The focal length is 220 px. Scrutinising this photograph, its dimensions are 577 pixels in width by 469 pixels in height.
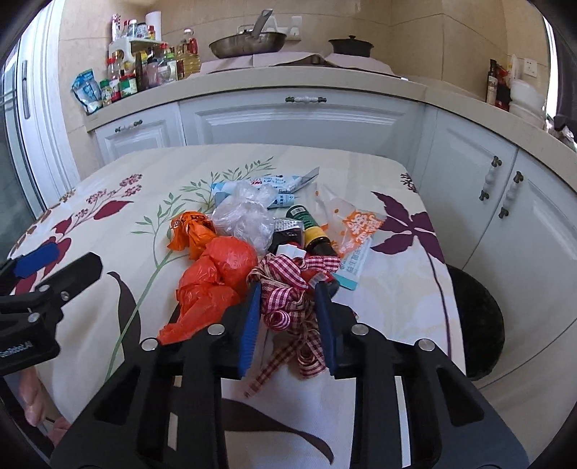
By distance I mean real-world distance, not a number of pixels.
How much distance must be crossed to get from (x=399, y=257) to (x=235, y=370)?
17.5cm

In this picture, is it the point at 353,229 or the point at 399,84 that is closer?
the point at 353,229

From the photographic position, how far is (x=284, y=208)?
251 mm

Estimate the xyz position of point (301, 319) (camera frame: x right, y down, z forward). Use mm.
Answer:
(7, 49, 118)

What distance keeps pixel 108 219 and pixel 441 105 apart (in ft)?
2.727

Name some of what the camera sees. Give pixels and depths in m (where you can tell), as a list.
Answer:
- orange-printed packet (357, 227): 0.189 m
- dark trash bin (476, 321)
- red checked ribbon (289, 289): 0.117 m
- dark bottle (314, 235): 0.183 m
- blue-white pouch (278, 184)
- orange plastic bag (213, 281): 0.129 m

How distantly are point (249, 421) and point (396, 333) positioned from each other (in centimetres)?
11.2

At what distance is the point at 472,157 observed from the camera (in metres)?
0.409

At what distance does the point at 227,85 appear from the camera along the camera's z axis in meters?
0.512

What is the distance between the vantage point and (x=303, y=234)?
18.1 centimetres

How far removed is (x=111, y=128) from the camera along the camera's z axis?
52.7cm

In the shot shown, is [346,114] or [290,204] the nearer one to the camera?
[290,204]

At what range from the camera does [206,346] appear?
6.7 cm

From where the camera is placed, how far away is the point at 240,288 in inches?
5.36

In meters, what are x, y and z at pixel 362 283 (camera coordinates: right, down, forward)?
(0.058, 0.041, 0.168)

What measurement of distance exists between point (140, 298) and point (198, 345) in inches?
5.17

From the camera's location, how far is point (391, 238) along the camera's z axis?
0.683 feet

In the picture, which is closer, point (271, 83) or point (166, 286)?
point (166, 286)
